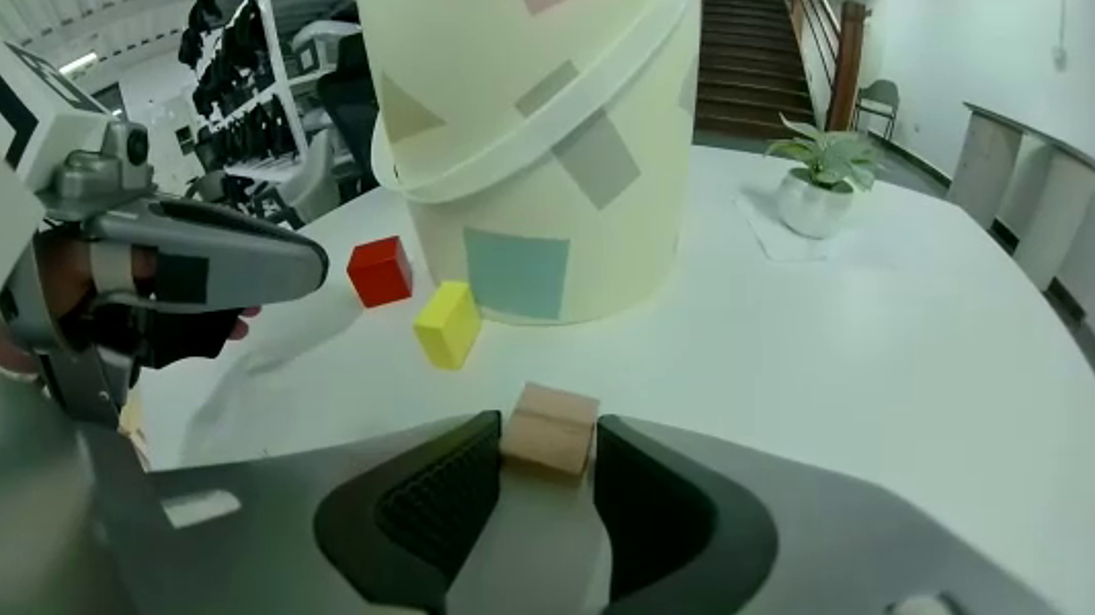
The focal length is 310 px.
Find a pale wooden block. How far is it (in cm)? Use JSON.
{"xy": [552, 429], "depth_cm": 9.9}
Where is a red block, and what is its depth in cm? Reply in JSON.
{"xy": [378, 271], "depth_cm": 16.2}
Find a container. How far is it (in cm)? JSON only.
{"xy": [525, 89], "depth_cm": 9.0}
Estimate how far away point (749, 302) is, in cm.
15.3
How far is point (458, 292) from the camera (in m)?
0.134
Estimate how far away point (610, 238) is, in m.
0.129
